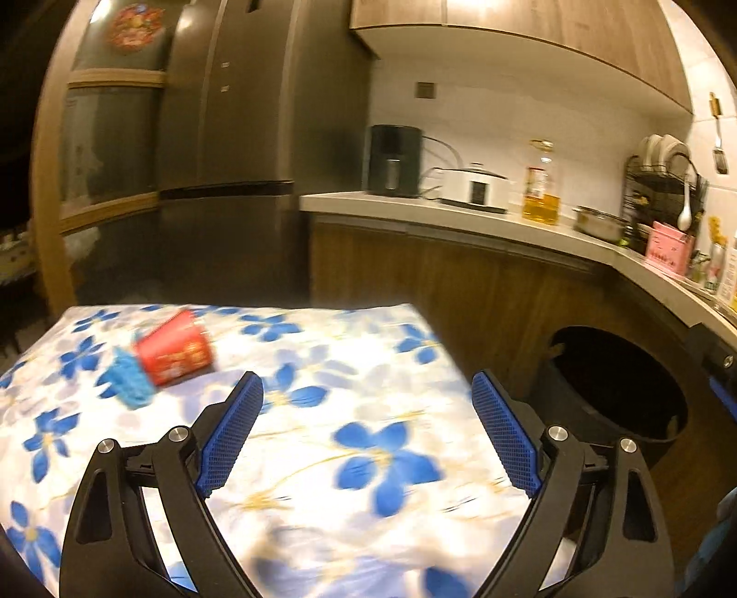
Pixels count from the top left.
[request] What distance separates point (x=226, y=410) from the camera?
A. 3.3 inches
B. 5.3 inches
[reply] A. 3.3 inches
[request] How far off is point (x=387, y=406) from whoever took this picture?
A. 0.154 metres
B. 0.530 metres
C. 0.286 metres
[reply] C. 0.286 metres
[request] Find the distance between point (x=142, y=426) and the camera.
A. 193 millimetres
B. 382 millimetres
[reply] A. 193 millimetres
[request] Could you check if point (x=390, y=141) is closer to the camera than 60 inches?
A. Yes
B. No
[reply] A. Yes
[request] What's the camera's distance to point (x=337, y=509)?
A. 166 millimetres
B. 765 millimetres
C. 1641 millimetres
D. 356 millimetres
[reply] A. 166 millimetres
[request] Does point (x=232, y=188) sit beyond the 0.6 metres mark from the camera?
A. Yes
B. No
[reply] A. Yes
